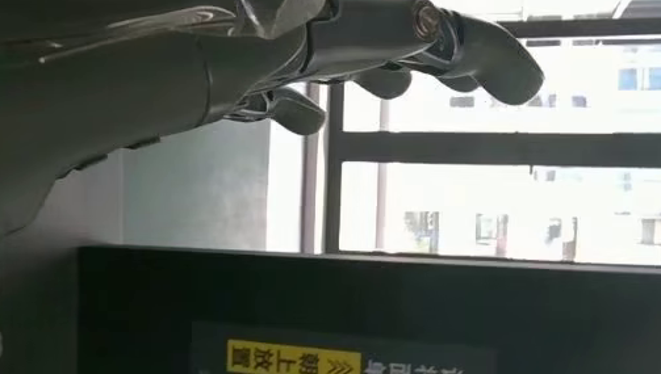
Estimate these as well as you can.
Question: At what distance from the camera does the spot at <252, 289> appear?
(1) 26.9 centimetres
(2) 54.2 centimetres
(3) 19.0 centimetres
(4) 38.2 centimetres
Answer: 4

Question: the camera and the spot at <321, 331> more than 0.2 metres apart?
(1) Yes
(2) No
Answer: 1

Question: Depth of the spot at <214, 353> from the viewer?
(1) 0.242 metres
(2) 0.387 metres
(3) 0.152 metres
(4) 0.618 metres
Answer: 2

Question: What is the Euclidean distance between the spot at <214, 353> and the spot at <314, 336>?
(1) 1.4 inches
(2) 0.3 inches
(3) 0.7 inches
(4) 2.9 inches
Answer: 4

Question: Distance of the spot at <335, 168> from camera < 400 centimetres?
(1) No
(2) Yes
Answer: 2

